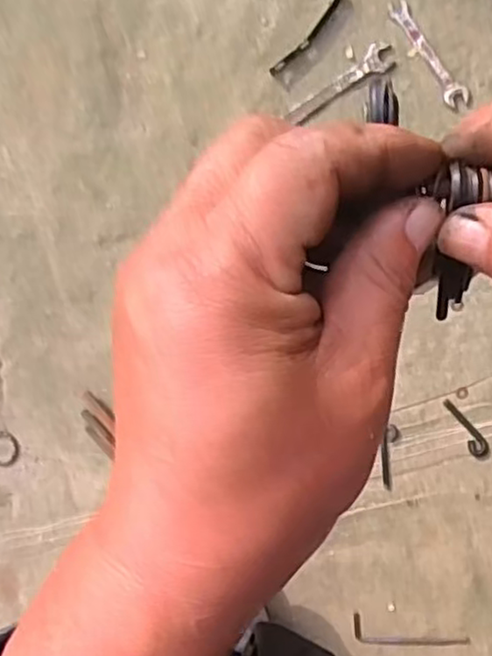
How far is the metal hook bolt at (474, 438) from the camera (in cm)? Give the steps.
Opposite edges: (450, 399), (483, 460)
Real span ~ 6.8 cm
Span in pixels = sqrt((483 - 450)**2 + (460 - 399)**2) = 69 px
Focal length ~ 690 px
Distance = focal length * real span / span in pixels = 690 * 6.8 / 69 = 68.0 cm
